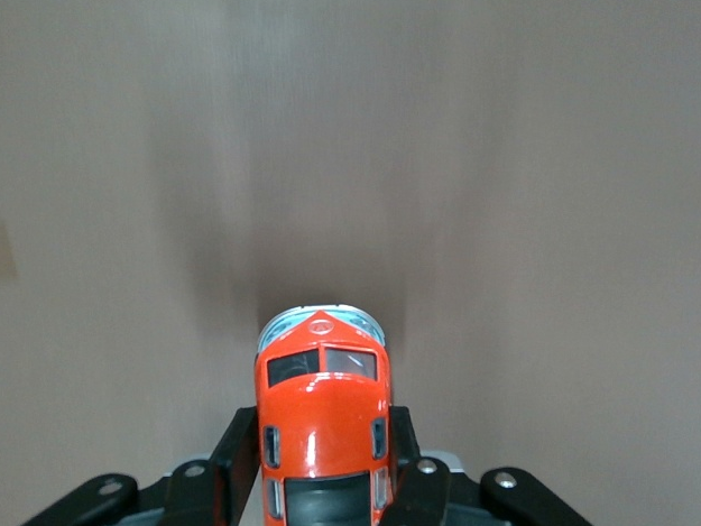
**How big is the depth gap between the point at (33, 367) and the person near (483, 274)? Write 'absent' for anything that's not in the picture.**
absent

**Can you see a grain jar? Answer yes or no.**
no

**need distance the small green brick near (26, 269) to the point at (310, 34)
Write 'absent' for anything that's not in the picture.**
absent

**Where in the image do you see the orange bus, and how far from the camera (in millimeters)? Write 'absent' for anything that's not in the picture.**
(322, 379), 135 millimetres

